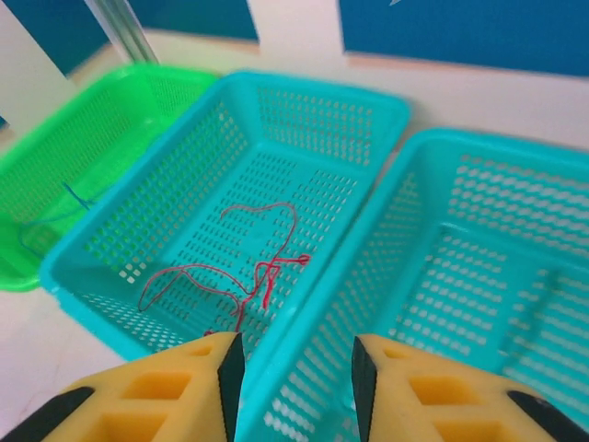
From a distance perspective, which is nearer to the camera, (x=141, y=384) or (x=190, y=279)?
(x=141, y=384)

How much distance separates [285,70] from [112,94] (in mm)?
311

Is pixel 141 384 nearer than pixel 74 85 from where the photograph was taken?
Yes

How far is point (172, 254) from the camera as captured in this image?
458mm

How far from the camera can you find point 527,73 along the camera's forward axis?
1.088 ft

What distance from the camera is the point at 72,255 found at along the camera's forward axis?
369mm

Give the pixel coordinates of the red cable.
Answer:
[274,265]

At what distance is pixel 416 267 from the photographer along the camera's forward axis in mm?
376

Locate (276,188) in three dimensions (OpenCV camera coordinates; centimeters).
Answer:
(-2.2, -4.4, 48.7)

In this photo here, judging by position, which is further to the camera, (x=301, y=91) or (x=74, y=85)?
(x=74, y=85)

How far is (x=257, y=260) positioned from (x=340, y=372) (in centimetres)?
16.3

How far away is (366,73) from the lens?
42.5 cm

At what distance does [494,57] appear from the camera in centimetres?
33.6

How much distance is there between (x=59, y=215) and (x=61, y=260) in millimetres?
240

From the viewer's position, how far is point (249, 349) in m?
0.369

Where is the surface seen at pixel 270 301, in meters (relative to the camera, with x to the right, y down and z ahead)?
(-0.025, 0.088, 0.396)

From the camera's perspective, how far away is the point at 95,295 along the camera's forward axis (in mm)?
369

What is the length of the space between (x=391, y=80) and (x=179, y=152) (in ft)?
0.876
